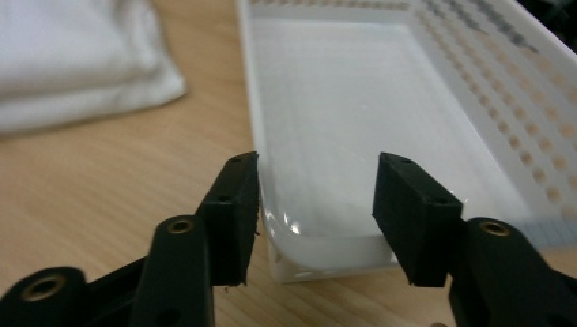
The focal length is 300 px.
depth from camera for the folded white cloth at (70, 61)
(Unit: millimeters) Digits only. 188
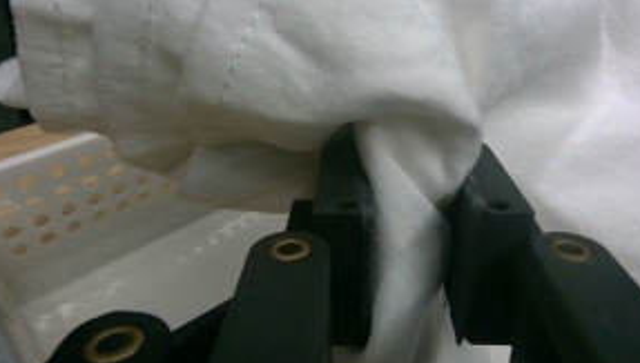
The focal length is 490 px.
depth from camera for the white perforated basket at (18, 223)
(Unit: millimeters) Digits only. 281
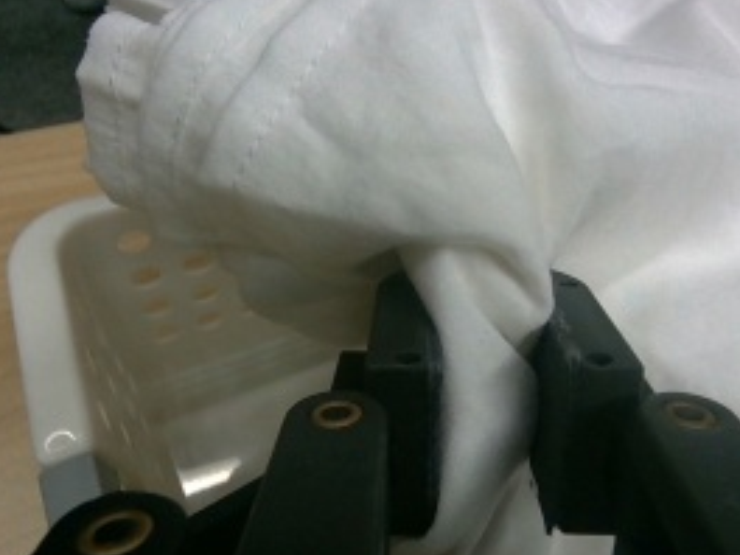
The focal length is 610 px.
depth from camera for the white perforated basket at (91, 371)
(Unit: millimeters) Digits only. 150
